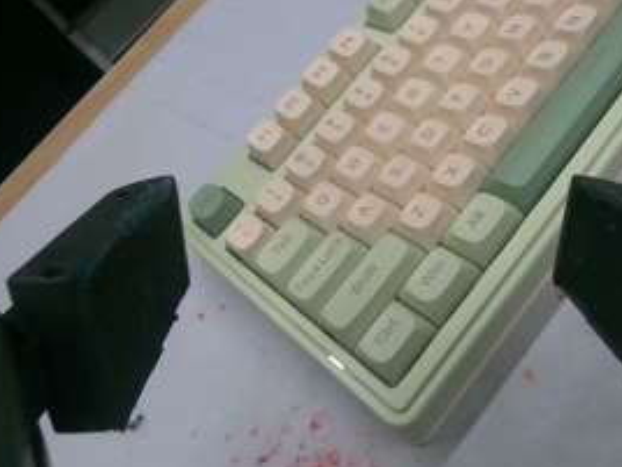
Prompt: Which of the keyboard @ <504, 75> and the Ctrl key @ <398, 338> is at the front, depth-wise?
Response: the Ctrl key

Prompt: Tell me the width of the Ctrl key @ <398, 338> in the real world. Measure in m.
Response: 0.017 meters

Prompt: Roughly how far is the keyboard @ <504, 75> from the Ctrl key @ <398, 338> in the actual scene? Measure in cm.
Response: 11.0 centimeters

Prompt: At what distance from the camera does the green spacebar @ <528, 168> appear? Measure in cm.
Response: 16.5 centimeters

